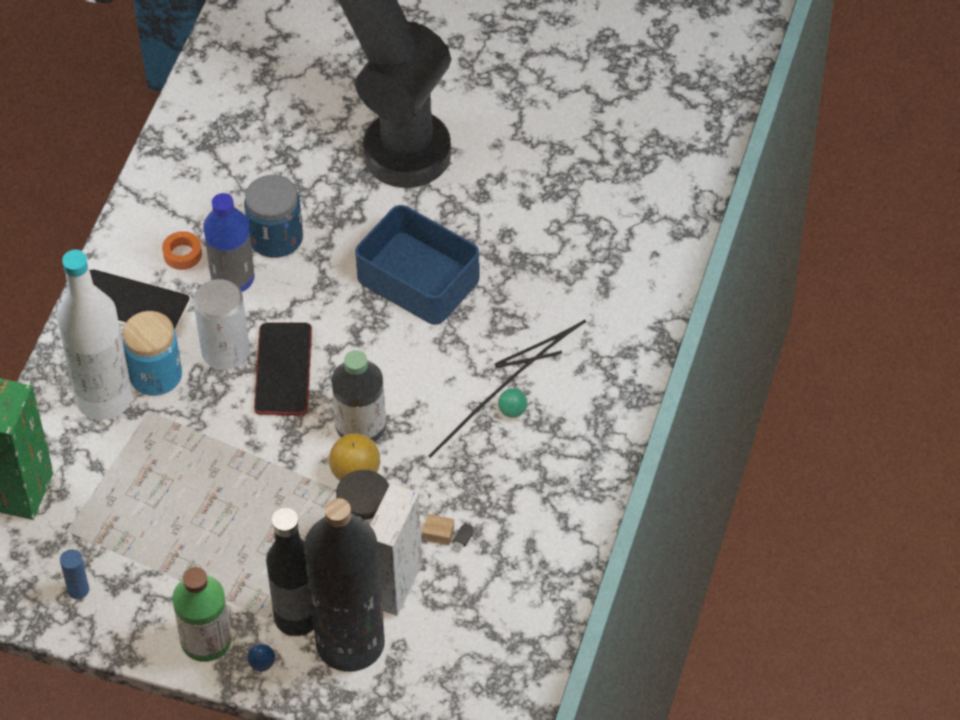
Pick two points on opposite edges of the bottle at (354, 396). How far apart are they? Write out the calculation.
Real size ≈ 6.6 cm
Edge pixels: (333, 398), (384, 394)
Size in pixels = sqrt((384 - 333)^2 + (398 - 394)^2) = 51 px
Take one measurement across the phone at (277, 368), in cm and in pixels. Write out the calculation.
Real size ≈ 7.3 cm
Edge pixels: (256, 367), (310, 370)
Size in pixels = sqrt((310 - 256)^2 + (370 - 367)^2) = 54 px
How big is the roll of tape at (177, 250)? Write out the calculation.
Real size ≈ 5.4 cm
Edge pixels: (162, 250), (201, 250)
Size in pixels = 201 - 162 = 39 px
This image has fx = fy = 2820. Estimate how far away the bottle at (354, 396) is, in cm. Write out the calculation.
Distance from the camera = focal length * real size / size in pixels = 2820 * 6.6 / 51 = 364.9 cm
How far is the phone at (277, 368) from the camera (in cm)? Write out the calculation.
Distance from the camera = focal length * real size / size in pixels = 2820 * 7.3 / 54 = 381.2 cm
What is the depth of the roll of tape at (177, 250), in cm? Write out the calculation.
Distance from the camera = focal length * real size / size in pixels = 2820 * 5.4 / 39 = 390.5 cm
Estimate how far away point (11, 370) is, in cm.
491.7
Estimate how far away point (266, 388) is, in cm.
377.1
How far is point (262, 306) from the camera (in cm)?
386.0
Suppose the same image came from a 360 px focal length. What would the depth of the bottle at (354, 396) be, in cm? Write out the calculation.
Distance from the camera = focal length * real size / size in pixels = 360 * 6.6 / 51 = 46.6 cm
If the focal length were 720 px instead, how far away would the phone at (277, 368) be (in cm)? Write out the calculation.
Distance from the camera = focal length * real size / size in pixels = 720 * 7.3 / 54 = 97.3 cm
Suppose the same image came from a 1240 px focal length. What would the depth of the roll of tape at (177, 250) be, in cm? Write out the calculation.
Distance from the camera = focal length * real size / size in pixels = 1240 * 5.4 / 39 = 171.7 cm
